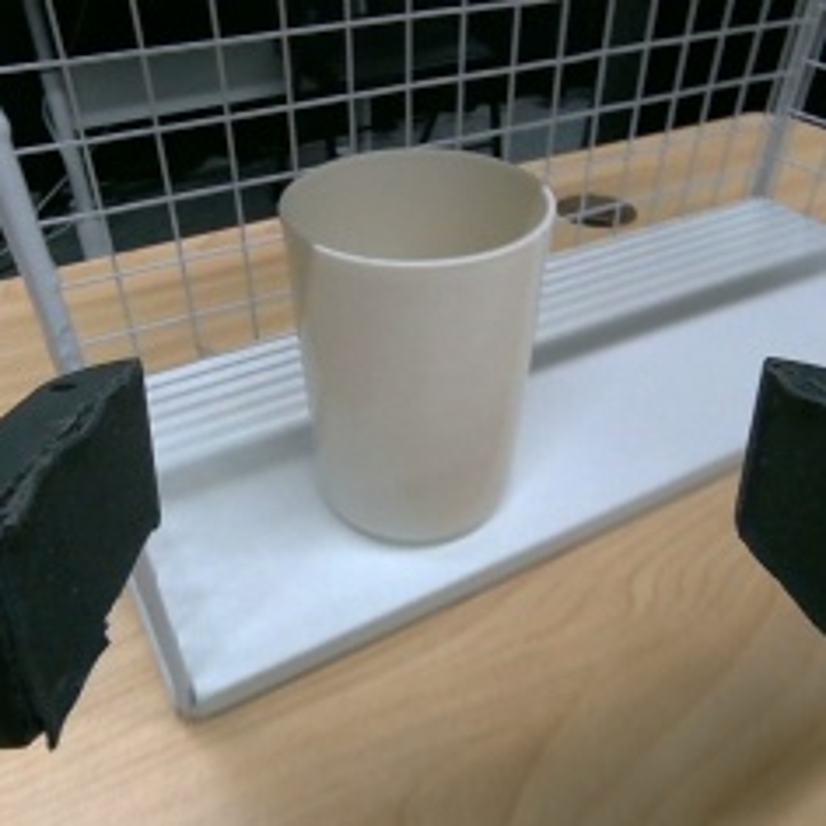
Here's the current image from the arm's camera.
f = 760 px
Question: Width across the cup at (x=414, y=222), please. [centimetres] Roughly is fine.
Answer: Just about 6 cm.

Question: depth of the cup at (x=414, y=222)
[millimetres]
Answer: I'd say 235 mm.

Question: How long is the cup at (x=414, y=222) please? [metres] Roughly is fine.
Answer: close to 0.12 m

